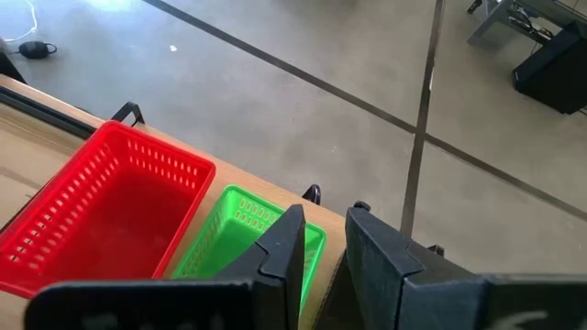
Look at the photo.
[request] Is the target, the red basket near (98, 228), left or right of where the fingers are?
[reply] Left.
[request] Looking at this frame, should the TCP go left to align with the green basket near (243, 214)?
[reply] Yes.
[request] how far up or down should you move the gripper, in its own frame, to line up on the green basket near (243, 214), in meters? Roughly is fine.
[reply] 0.11 m down.
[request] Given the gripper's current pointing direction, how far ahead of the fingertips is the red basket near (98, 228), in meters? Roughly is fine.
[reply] Roughly 0.16 m.
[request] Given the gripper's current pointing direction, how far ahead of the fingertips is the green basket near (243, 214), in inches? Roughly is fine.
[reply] Roughly 8 in.
